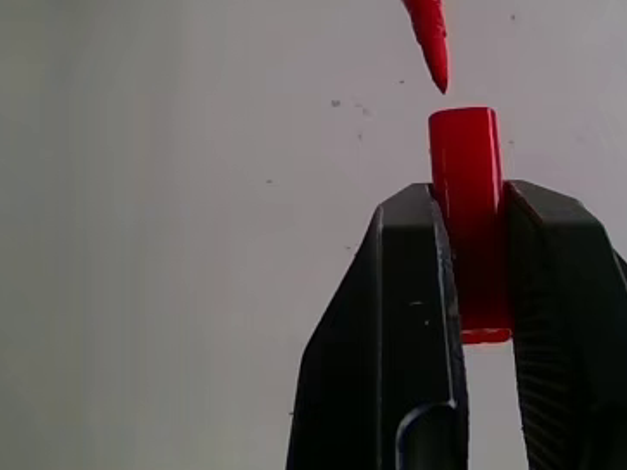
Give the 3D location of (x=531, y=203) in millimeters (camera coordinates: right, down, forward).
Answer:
(28, -4, 85)

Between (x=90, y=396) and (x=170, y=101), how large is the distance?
69 mm

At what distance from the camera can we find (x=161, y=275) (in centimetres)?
15.0

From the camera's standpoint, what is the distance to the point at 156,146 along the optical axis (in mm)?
161

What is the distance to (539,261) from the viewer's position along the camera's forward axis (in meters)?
0.076

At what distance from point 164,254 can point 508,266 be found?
8.3cm

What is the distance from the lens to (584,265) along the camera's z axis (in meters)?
0.071

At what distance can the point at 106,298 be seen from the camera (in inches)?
5.77

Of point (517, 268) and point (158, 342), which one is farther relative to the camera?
point (158, 342)

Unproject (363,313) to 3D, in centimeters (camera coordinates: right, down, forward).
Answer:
(0.5, 0.8, 7.0)

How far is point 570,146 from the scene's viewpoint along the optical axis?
6.85 inches

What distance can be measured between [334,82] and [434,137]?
7.9 cm

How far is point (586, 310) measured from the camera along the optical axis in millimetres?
66

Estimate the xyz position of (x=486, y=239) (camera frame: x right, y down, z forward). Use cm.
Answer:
(2.4, 0.1, 9.3)

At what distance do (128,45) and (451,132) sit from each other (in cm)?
10.3

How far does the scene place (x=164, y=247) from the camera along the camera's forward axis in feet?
0.499

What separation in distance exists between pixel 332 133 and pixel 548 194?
3.31 inches

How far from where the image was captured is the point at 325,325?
0.070 meters
